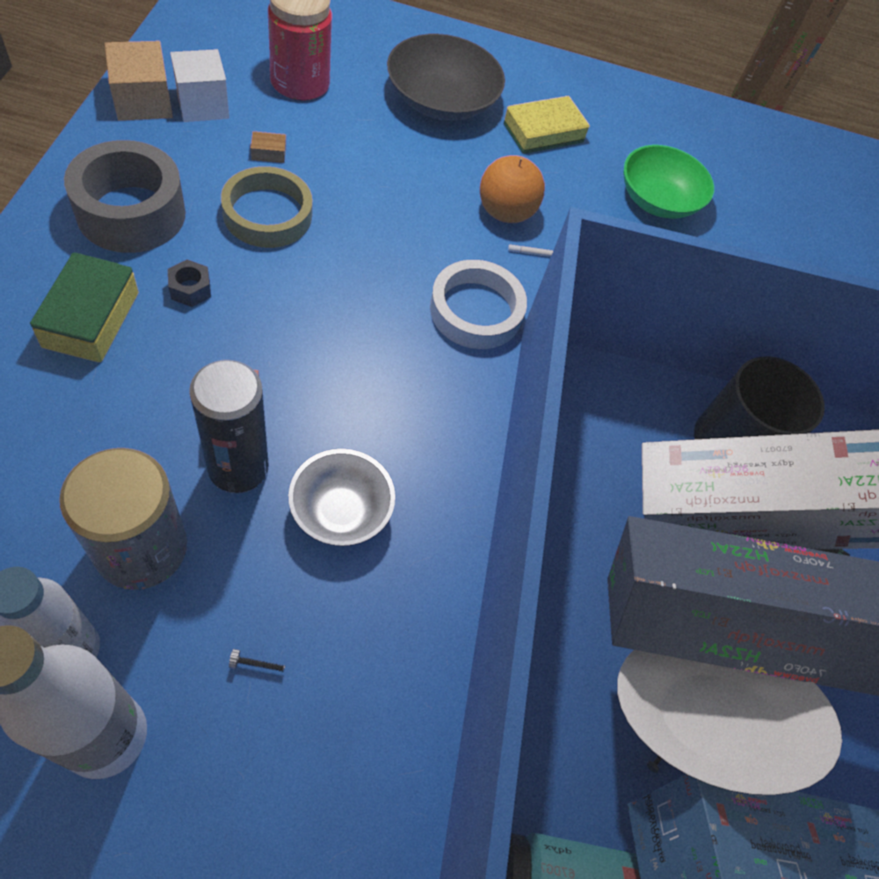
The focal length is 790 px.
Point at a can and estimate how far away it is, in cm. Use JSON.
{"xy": [231, 424], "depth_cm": 58.9}
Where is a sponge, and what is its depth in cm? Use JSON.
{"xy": [546, 124], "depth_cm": 95.7}
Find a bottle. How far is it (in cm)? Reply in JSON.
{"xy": [67, 707], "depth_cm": 44.0}
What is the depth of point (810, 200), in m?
1.001
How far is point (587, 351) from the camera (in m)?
0.826
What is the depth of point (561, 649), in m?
0.665
